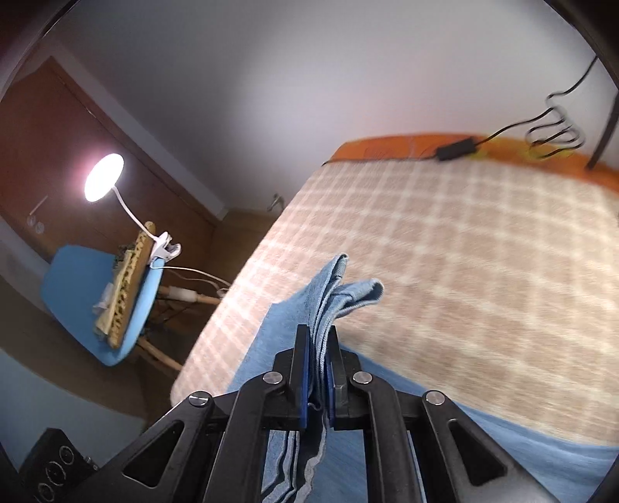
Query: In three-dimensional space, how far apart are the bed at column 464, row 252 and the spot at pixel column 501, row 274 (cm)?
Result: 4.4 centimetres
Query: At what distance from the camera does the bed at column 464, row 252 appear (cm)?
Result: 19.5 centimetres
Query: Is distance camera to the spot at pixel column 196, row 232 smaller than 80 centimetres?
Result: No
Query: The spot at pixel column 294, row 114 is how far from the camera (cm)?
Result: 48.4 centimetres
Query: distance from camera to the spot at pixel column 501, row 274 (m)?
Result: 0.162 metres
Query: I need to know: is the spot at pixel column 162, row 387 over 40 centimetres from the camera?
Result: Yes
